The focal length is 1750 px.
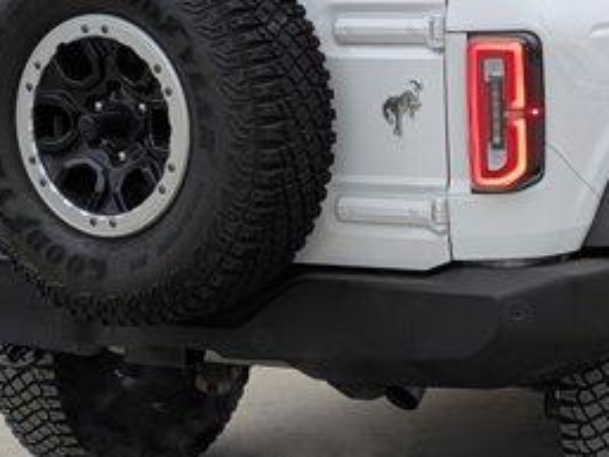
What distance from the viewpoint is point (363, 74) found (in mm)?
3699

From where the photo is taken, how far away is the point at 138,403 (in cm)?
488

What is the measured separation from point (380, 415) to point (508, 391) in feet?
1.42

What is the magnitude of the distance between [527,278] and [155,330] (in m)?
0.88

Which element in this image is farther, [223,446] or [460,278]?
[223,446]

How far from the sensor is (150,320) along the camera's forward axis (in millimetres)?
3734

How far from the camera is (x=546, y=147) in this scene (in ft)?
11.8

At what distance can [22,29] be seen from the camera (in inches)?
148

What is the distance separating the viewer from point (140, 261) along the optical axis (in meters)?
3.64

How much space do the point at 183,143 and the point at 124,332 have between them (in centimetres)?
62

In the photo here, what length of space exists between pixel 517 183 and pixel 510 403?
6.51ft

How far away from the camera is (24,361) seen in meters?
4.66

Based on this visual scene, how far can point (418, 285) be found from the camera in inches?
143

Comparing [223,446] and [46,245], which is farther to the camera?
[223,446]

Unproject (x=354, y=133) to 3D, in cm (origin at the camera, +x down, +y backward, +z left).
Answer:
(-20, -373, -11)

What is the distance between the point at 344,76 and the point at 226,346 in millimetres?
646

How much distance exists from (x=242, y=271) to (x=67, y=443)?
136cm

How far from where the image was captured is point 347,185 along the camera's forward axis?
375 cm

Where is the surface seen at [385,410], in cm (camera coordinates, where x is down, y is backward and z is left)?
(56, -546, -25)

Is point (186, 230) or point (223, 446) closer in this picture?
point (186, 230)

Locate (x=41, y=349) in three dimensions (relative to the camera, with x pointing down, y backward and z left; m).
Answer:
(0.28, -4.25, 0.62)
